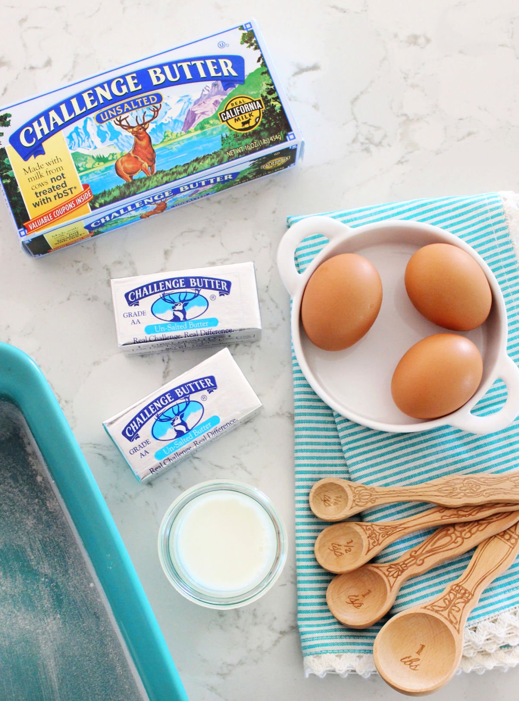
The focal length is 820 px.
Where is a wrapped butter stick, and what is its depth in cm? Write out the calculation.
Position in the image: (183, 415)
Endpoints: (121, 452), (245, 378)
Size in pixels = sqrt((245 - 121)^2 + (452 - 378)^2) = 144 px
Actual size: about 8.1 cm
Depth = focal length * actual size / size in pixels = 820 * 8.1 / 144 = 46.1 cm
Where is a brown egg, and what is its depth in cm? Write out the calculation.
Position in the image: (341, 301)
Endpoints: (321, 348), (360, 256)
Size in pixels = sqrt((360 - 321)^2 + (348 - 256)^2) = 100 px
Actual size: about 5.2 cm
Depth = focal length * actual size / size in pixels = 820 * 5.2 / 100 = 42.6 cm
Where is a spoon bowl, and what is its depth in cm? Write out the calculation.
Position in the image: (417, 652)
Endpoints: (373, 648), (459, 658)
Size in pixels = sqrt((459 - 373)^2 + (658 - 648)^2) = 87 px
Actual size: about 4.6 cm
Depth = focal length * actual size / size in pixels = 820 * 4.6 / 87 = 43.4 cm
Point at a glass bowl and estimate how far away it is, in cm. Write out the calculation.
Position in the image: (175, 545)
Endpoints: (158, 533), (283, 565)
Size in pixels = sqrt((283 - 158)^2 + (565 - 533)^2) = 129 px
Actual size: about 7.2 cm
Depth = focal length * actual size / size in pixels = 820 * 7.2 / 129 = 45.8 cm
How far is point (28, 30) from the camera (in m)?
0.51
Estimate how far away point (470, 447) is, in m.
0.47
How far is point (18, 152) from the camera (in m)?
0.47
